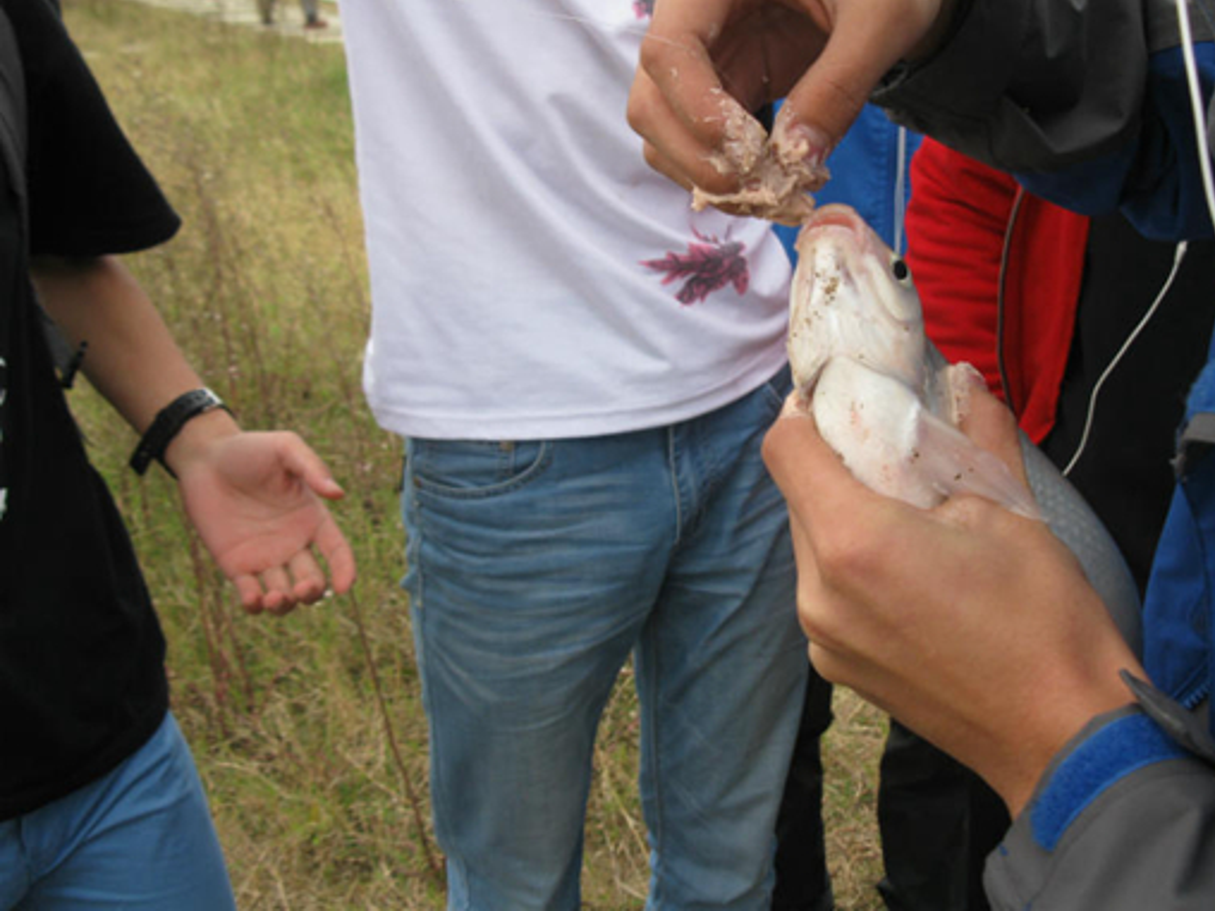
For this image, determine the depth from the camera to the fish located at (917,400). 0.704 meters.
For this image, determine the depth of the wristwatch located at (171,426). 0.912 meters.
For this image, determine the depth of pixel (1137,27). 0.722 meters.
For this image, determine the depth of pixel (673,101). 0.682 meters.
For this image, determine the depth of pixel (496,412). 0.853 meters.
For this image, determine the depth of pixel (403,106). 0.836 meters.
